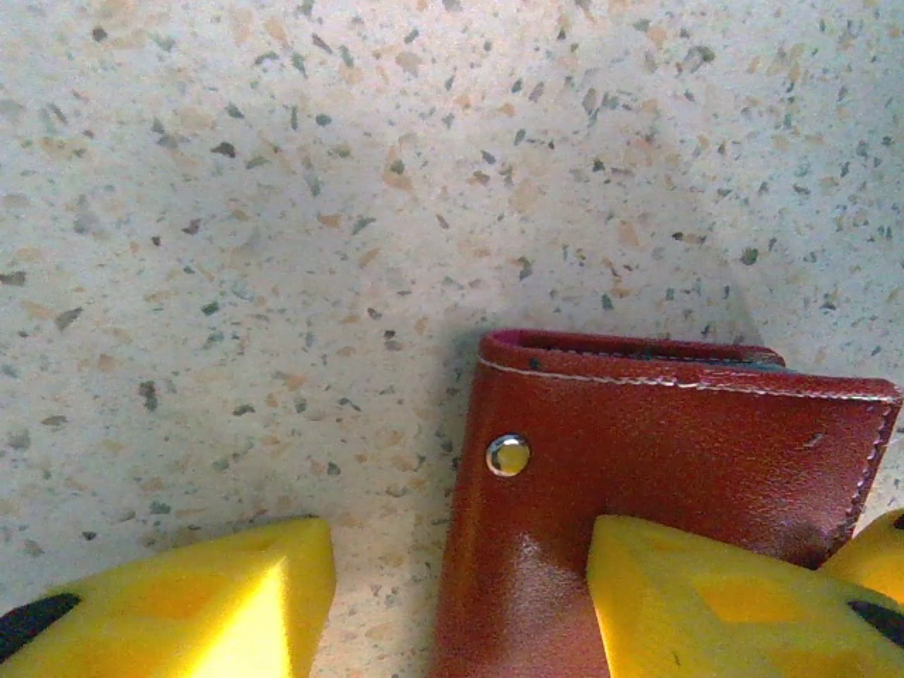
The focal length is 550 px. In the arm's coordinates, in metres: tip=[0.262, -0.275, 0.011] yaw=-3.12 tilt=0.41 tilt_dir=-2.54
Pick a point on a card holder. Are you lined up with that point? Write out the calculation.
Card holder: at (711, 441)
Where the gripper would land: (459, 540)
Gap right in the image: about 0.037 m
Gap up in the image: about 0.018 m
Image right, in the arm's axes = (cos(yaw), sin(yaw)) = (cos(-3.12), sin(-3.12)) = (-1.000, -0.022)
Image up, in the arm's axes = (-sin(yaw), cos(yaw)) = (0.022, -1.000)
Move = gap right * image right + gap up * image up = 0.037 * (-1.000, -0.022) + 0.018 * (0.022, -1.000) = (-0.037, -0.019) m
New position = tip + move = (0.262, -0.275) + (-0.037, -0.019) = (0.225, -0.294) m
Length of the move = sqrt((-0.037)^2 + (-0.019)^2) = 0.042 m
Lined up (within 0.02 m)? 0.042 >= 0.02, so no
